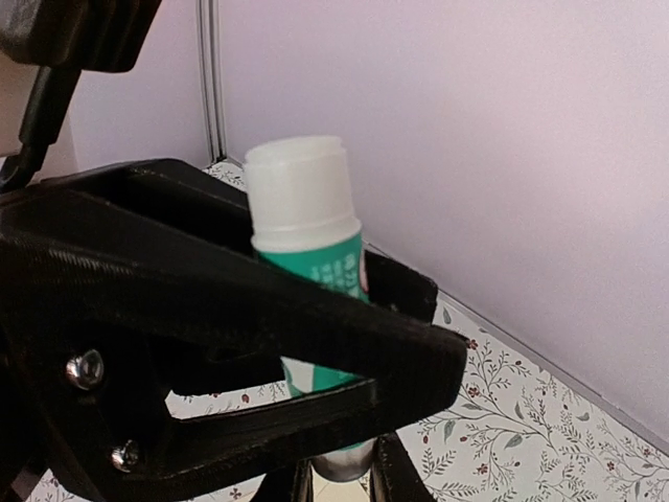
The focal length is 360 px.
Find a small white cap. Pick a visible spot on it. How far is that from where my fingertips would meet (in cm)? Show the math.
Where the fingertips would meet: at (340, 431), depth ≈ 9.3 cm
Small white cap: at (298, 185), depth ≈ 5.1 cm
Forward = object depth - fingertip depth = 5.1 - 9.3 = -4.2 cm
Right of the fingertips ≈ -0.7 cm
Down from the fingertips ≈ -6.1 cm
Total distance = √(forward² + right² + down²) = √((-4.2)² + (-0.7)² + (-6.1)²) = 7.4 cm
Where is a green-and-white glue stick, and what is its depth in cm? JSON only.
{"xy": [307, 227], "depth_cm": 5.2}
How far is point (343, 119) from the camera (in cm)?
51.0
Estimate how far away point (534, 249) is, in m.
0.413
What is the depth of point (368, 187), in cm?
55.2
